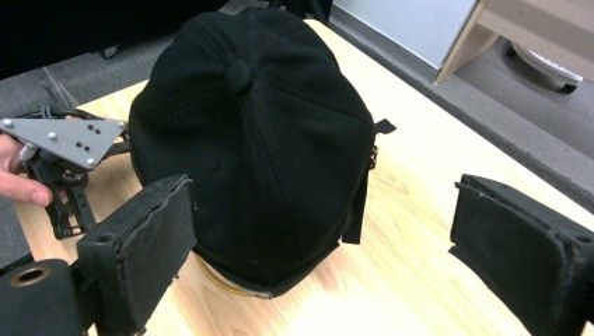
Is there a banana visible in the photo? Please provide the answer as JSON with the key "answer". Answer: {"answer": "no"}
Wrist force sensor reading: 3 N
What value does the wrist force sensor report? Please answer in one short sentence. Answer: The wrist force sensor reports 3 N.
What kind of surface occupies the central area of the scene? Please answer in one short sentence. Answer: The surface is a light-coloured wooden tabletop.
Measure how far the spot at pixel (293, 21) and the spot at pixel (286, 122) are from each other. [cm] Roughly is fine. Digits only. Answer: 8
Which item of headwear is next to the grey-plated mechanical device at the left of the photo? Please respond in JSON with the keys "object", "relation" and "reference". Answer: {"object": "black cap", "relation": "next to", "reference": "grey-plated mechanical device"}
